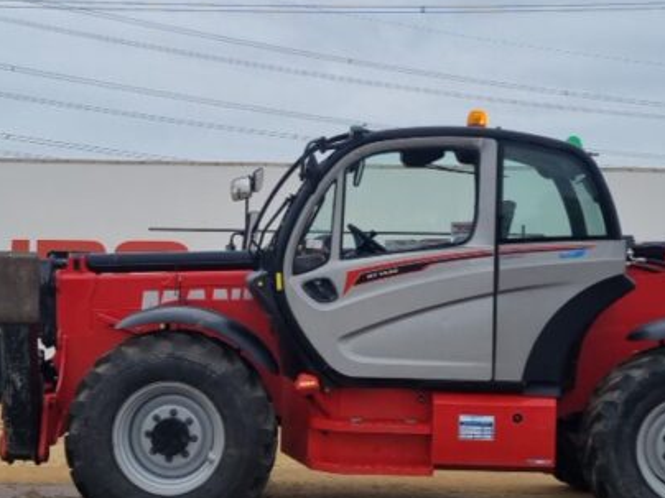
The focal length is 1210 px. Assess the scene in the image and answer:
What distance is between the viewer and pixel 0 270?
6.54 meters

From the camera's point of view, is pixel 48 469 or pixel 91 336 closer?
pixel 91 336

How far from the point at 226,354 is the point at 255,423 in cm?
41

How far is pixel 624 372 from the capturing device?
6.39m

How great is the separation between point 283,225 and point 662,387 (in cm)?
212

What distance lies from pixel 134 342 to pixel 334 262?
1141 mm

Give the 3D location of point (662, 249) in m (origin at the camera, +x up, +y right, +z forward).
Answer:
(0.00, 2.02, 7.54)

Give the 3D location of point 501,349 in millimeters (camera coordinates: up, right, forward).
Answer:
(-525, 882, 6416)

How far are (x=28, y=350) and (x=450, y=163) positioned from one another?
8.26 ft

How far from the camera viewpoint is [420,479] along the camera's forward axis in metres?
8.64

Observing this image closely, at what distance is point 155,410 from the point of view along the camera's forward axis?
249 inches

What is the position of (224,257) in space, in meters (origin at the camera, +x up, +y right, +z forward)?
(-0.05, -0.62, 6.94)

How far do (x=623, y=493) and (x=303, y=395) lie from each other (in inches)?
67.3

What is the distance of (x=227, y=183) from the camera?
1254 cm

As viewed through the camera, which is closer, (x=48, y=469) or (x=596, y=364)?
(x=596, y=364)

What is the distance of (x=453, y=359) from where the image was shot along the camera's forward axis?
21.0ft

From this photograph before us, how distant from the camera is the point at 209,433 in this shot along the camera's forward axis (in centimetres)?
633

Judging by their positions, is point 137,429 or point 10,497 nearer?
point 137,429

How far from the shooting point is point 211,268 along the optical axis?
22.7ft

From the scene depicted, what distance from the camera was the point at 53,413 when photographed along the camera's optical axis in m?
6.65

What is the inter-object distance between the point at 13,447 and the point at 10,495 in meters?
1.23
